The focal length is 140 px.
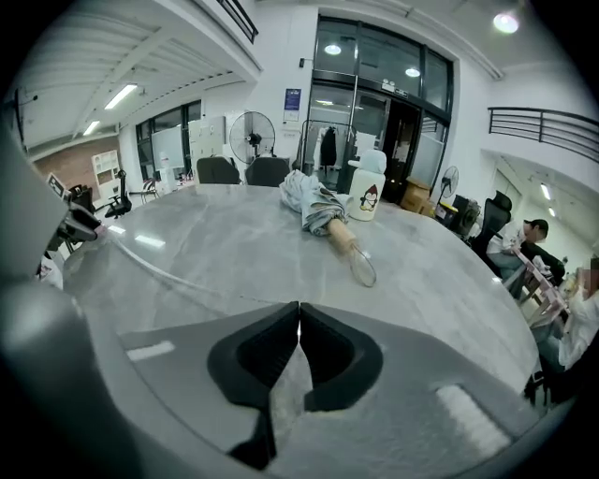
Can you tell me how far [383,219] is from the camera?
38.8cm

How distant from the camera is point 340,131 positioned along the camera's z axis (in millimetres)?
2507

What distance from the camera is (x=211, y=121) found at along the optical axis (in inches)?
79.26

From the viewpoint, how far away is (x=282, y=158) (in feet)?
3.928

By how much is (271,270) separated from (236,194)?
15.13 inches

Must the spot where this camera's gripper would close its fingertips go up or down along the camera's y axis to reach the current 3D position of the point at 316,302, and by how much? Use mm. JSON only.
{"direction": "down", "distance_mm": 28}

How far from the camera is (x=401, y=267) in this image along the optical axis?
0.216m

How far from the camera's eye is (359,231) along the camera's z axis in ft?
1.027

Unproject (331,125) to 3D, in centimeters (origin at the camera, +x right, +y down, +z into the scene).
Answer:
(65.6, -219.6, 241.1)

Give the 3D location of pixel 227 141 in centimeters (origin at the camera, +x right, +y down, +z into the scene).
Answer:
(-140.4, -181.3, 230.3)

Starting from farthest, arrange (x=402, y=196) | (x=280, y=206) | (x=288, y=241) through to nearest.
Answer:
(x=402, y=196), (x=280, y=206), (x=288, y=241)

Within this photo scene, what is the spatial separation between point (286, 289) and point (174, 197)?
1.832ft

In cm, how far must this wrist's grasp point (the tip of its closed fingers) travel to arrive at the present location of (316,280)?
8.5

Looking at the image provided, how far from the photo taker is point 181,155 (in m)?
2.928

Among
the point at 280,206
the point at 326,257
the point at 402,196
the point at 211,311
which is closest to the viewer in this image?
the point at 211,311

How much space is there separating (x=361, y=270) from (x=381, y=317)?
7.9 cm

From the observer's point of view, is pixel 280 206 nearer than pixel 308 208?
No

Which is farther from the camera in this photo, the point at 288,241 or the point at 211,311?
the point at 288,241

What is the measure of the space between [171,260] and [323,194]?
287 mm

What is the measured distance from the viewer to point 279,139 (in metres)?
2.521

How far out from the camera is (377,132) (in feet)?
8.038

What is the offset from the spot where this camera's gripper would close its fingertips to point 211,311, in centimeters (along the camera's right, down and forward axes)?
(-9.0, 3.2, 2.3)

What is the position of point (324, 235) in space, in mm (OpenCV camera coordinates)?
(50, 3, 282)

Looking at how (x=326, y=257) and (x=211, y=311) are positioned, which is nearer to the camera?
(x=211, y=311)

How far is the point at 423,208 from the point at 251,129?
11.458 feet

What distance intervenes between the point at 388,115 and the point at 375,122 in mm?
346

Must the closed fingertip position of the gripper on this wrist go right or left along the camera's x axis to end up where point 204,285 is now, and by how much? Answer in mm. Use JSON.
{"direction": "left", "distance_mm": 115}
